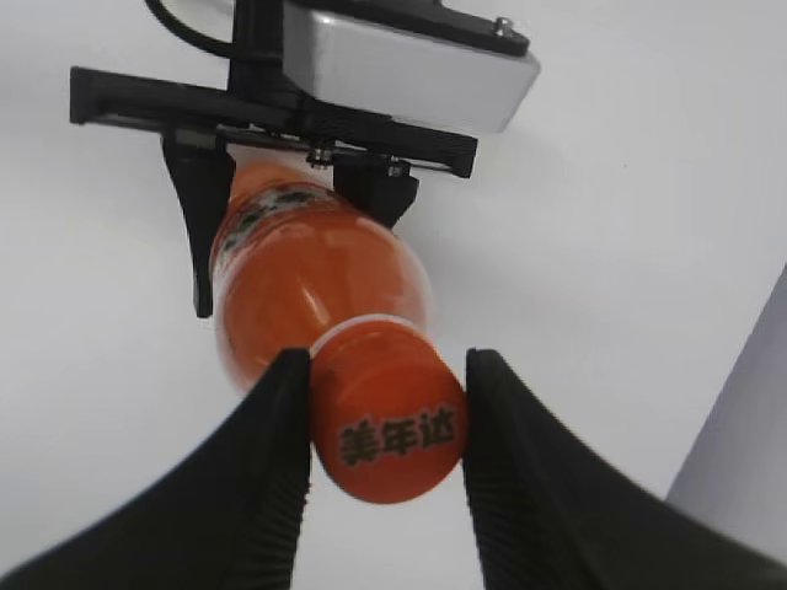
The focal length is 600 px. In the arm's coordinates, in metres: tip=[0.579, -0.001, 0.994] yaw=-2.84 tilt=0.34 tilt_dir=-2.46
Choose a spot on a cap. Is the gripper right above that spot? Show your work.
Cap: pixel (387, 424)
Spot straight below the gripper: (390, 398)
Error right in the picture ≈ -0.004 m
Error up in the picture ≈ 0.002 m
Picture right, in the arm's axes = (cos(yaw), sin(yaw)) = (cos(-2.84), sin(-2.84)) = (-0.955, -0.297)
Picture up, in the arm's axes = (-sin(yaw), cos(yaw)) = (0.297, -0.955)
Move = error right * picture right + error up * picture up = -0.004 * (-0.955, -0.297) + 0.002 * (0.297, -0.955) = (0.004, -0.001) m
New position = tip + move = (0.579, -0.001) + (0.004, -0.001) = (0.583, -0.002) m
Length of the move = sqrt(0.004^2 + (-0.001)^2) = 0.004 m
Lined up (within 0.02 m)? 0.004 < 0.02, so yes
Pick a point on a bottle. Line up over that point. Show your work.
Bottle: pixel (309, 272)
Spot straight below the gripper: (390, 398)
Error right in the picture ≈ -0.008 m
Error up in the picture ≈ 0.017 m
Picture right, in the arm's axes = (cos(yaw), sin(yaw)) = (cos(-2.84), sin(-2.84)) = (-0.955, -0.297)
Picture up, in the arm's axes = (-sin(yaw), cos(yaw)) = (0.297, -0.955)
Move = error right * picture right + error up * picture up = -0.008 * (-0.955, -0.297) + 0.017 * (0.297, -0.955) = (0.013, -0.014) m
New position = tip + move = (0.579, -0.001) + (0.013, -0.014) = (0.592, -0.015) m
Length of the move = sqrt(0.013^2 + (-0.014)^2) = 0.019 m
Lined up before moving (within 0.02 m)? 0.019 < 0.02, so yes
